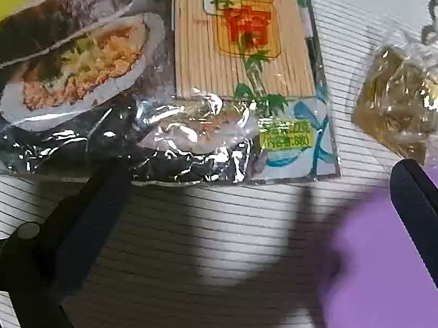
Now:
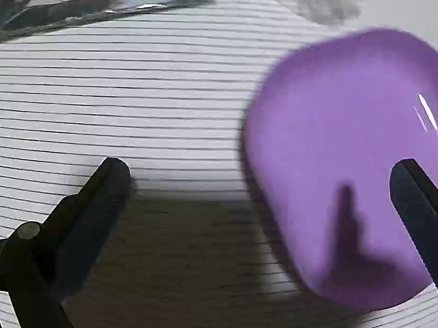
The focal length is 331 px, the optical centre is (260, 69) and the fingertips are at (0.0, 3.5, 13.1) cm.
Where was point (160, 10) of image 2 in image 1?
[294, 182]
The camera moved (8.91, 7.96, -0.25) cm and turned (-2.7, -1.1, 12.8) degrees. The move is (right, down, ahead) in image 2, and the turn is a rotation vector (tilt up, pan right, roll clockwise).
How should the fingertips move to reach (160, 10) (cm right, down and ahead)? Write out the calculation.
Same point in image 1: (294, 182)
Lens distortion: small
With the camera's turn undone = (294, 182) rotated by (2.7, 1.1, -12.8) degrees = (322, 154)
Parallax in x = 322 - 160 = 162 px
Pixels from centre = 322 - 260 = 62 px
Depth = (focal length * move right - pixels from centre * move ahead) / parallax = (331 * 8.91 - 62 * (-0.25)) / 162 = (2949.21 - (-15.5)) / 162 = 2964.71 / 162 = 18.3 cm
Right of the camera ≈ -5.8 cm
Down from the camera ≈ -3.4 cm
Offset = (right, down, depth) - fingertips = (-5.8, -3.4, 18.3) - (0.0, 3.5, 13.1) = (-5.8, -6.9, 5.2) cm
Between the fingers? no
